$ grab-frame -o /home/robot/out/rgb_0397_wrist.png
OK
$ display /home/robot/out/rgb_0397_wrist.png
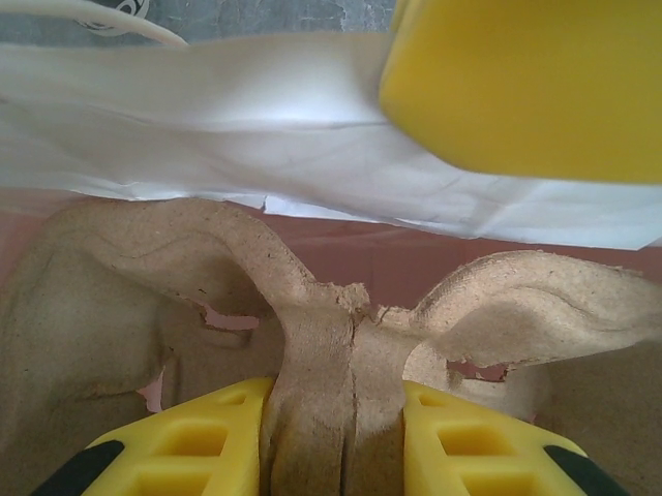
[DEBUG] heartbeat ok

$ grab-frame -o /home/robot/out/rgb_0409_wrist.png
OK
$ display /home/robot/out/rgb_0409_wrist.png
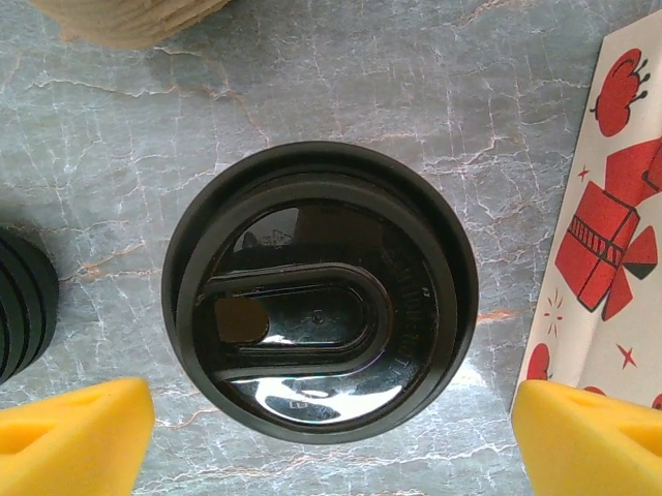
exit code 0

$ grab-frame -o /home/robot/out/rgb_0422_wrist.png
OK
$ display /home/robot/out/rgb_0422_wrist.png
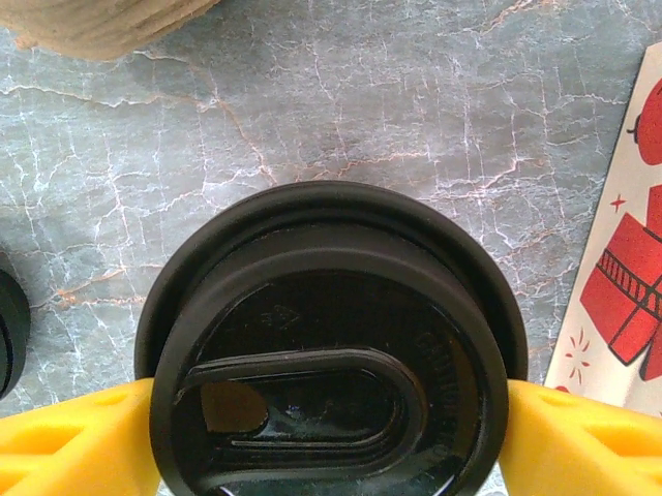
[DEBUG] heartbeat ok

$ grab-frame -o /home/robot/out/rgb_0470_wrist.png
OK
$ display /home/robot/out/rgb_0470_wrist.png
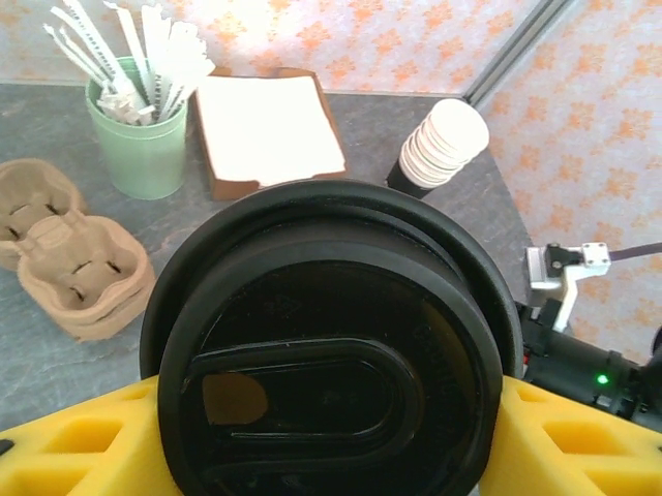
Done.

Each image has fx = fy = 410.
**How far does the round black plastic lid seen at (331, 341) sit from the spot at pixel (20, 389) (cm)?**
51.1

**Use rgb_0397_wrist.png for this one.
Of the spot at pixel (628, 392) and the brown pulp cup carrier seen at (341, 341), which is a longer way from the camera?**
spot at pixel (628, 392)

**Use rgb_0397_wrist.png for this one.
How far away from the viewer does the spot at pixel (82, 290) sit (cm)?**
10.2

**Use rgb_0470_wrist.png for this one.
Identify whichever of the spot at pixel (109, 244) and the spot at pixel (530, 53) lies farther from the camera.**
spot at pixel (530, 53)

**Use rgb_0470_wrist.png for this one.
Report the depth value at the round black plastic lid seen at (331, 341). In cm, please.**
8.1

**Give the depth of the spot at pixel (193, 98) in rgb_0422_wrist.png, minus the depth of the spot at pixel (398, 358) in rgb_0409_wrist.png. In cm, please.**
7.7

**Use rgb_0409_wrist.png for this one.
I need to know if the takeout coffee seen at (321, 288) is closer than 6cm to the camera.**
No.

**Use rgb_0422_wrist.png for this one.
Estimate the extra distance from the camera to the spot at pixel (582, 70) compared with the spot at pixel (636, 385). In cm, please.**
3.0

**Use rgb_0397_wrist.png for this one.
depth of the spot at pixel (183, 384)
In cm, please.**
11.7

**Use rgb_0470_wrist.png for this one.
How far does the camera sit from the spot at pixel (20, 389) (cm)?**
44.1

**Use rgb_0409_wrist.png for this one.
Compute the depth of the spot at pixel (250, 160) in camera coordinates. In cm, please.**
10.7

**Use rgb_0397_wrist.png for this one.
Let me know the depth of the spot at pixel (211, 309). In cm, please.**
11.8

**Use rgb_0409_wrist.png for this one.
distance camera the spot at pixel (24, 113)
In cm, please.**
21.1

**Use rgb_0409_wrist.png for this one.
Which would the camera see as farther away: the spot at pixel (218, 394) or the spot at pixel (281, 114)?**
spot at pixel (281, 114)

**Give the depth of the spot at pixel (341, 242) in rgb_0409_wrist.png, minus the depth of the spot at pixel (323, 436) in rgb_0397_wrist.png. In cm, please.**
3.1

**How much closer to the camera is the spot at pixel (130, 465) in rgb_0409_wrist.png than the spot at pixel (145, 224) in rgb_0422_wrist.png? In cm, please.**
11.0

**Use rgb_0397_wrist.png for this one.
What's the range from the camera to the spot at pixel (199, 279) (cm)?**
9.9

